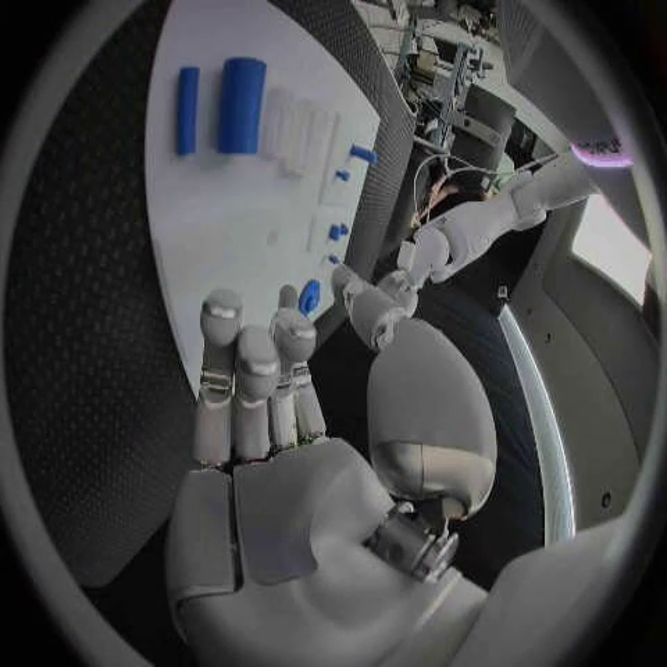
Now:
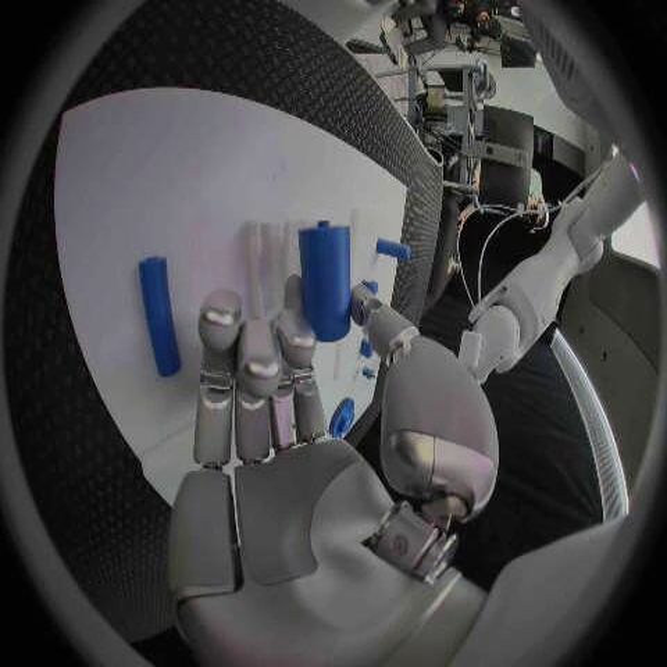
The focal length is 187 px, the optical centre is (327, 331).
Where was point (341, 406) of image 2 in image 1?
[308, 285]
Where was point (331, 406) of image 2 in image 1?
[300, 283]
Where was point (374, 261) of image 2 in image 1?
[348, 160]
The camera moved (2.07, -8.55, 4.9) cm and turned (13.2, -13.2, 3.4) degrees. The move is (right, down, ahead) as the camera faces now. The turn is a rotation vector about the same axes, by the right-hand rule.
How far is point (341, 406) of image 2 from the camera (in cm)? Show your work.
Same point in image 1: (308, 285)
Lens distortion: too large to triangulate
Depth ~ 28.3 cm
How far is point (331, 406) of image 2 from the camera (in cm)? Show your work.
Same point in image 1: (300, 283)
Lens distortion: too large to triangulate
Depth ~ 26.7 cm
